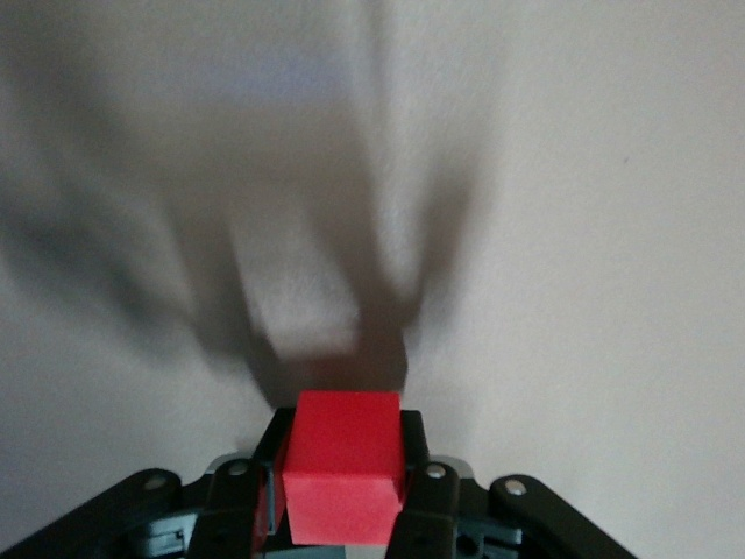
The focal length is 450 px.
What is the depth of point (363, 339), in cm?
15.2
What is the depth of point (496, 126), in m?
0.12
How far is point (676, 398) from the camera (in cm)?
18.6
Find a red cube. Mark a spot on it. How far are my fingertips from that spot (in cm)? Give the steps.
Where the fingertips would meet: pixel (347, 455), depth: about 16.4 cm
Red cube: pixel (343, 478), depth: about 12.7 cm
Forward = object depth - fingertip depth = 12.7 - 16.4 = -3.7 cm
Right of the fingertips: about 0.1 cm
Down from the fingertips: about -0.8 cm
Distance = sqrt(forward^2 + right^2 + down^2) = sqrt((-3.7)^2 + 0.1^2 + (-0.8)^2) = 3.8 cm
